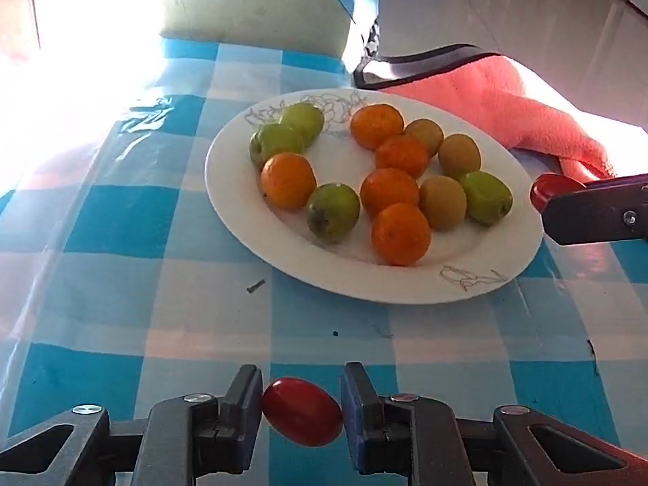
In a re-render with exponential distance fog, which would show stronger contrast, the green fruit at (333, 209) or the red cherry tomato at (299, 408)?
The red cherry tomato
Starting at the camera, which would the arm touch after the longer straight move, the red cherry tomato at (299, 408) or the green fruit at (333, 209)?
The green fruit
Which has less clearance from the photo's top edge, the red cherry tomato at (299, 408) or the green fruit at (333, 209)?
The green fruit
